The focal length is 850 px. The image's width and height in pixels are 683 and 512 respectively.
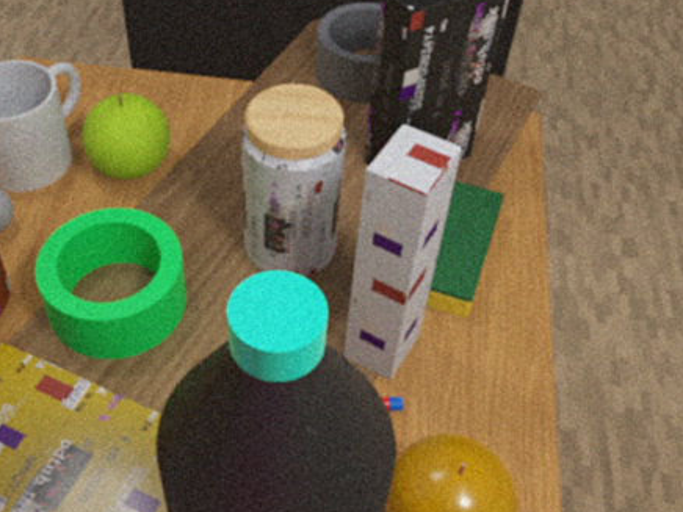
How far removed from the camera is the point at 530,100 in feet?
2.676

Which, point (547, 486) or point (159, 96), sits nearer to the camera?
point (547, 486)

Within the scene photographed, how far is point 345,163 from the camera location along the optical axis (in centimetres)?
74.6

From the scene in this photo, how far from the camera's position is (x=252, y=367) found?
0.253m

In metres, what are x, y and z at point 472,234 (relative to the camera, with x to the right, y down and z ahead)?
(0.099, -0.018, 0.667)

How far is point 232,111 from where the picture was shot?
78.2 cm

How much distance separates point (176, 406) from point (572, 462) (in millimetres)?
1066

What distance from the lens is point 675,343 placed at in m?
1.417

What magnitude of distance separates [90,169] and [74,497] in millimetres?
312

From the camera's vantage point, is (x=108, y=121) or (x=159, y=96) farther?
(x=159, y=96)

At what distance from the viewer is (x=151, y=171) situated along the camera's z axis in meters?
0.703

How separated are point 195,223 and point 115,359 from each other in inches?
5.59

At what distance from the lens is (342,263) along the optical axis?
67.2cm

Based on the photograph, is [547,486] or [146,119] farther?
[146,119]

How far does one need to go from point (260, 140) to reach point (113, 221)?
14.3cm

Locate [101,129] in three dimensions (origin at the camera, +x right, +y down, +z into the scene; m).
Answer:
(-0.196, -0.103, 0.667)

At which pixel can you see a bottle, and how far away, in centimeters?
(274, 459), 27.1 centimeters

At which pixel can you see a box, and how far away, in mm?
[436,54], 639 mm

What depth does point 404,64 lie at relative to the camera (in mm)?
629
